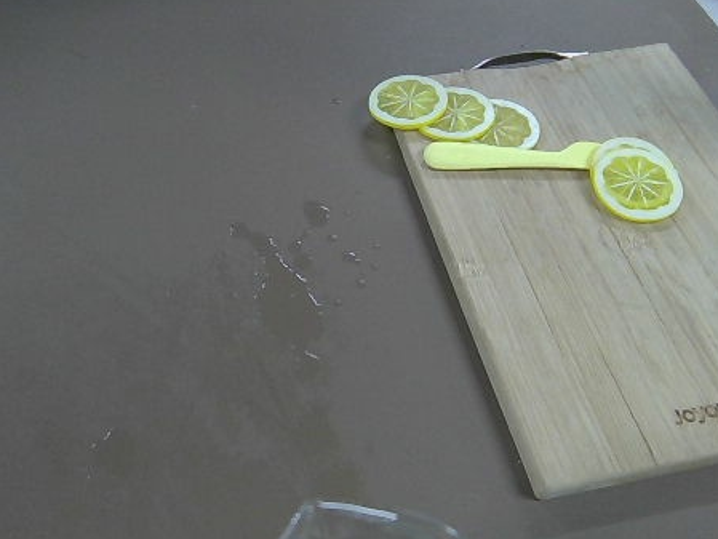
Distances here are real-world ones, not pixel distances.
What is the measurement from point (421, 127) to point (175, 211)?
0.186 metres

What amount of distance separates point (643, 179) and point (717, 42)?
8.67 inches

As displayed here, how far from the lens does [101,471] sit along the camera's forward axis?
1.302ft

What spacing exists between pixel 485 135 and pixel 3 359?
1.165ft

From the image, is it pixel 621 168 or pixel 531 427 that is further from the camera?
pixel 621 168

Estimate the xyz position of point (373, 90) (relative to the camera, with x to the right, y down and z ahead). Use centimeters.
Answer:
(1.1, -14.3, 59.4)

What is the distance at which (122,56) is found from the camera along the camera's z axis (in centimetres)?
60.5

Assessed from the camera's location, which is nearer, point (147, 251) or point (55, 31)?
point (147, 251)

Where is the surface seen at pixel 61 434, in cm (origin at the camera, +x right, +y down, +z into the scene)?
(-16.8, 9.3, 40.8)

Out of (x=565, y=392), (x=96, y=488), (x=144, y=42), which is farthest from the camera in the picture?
(x=144, y=42)

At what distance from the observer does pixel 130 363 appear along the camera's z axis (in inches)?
17.19

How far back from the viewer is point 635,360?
0.440 meters

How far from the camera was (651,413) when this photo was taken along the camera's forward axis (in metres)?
0.420

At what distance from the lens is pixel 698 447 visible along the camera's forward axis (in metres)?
0.410

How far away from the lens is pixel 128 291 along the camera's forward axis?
18.39 inches

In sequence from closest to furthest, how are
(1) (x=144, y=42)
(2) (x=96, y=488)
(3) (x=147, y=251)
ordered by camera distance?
(2) (x=96, y=488), (3) (x=147, y=251), (1) (x=144, y=42)

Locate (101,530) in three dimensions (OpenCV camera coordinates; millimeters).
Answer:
(-135, 137, 378)

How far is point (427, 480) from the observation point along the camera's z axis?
0.406 metres

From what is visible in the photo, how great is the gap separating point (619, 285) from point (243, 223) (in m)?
0.247

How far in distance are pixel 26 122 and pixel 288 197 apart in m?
0.218

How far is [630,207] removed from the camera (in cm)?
50.0

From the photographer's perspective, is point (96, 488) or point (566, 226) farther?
point (566, 226)

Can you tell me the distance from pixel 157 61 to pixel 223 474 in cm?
36.3
